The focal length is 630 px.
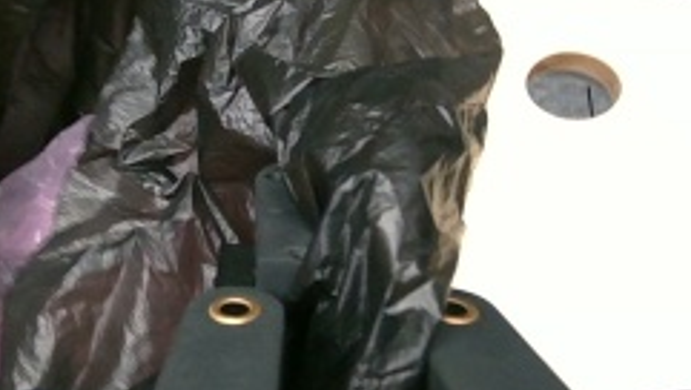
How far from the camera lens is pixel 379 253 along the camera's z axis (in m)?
0.075

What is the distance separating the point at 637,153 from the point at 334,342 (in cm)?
32.1

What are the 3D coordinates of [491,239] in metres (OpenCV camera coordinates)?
(0.074, 0.023, 0.338)

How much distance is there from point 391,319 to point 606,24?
37.5 cm

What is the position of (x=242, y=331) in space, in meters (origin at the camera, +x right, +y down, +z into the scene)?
(-0.012, 0.015, 0.069)

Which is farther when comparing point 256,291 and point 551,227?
point 551,227

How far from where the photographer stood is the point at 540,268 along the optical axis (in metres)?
0.329

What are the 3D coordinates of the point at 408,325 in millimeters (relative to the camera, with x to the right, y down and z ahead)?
(7, 14, 72)

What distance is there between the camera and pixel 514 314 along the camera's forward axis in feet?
1.048

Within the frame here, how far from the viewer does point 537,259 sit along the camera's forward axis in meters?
0.331

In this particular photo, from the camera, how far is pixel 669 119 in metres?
0.362

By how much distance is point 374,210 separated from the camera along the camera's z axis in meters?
0.078

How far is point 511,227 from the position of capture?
0.340 m

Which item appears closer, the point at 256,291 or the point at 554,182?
the point at 256,291

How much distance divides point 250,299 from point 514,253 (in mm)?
276

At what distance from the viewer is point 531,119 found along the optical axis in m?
0.370

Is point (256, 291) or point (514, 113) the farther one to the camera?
point (514, 113)

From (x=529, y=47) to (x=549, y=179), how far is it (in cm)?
9.1

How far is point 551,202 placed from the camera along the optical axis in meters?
0.345

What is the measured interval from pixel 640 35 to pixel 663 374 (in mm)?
197
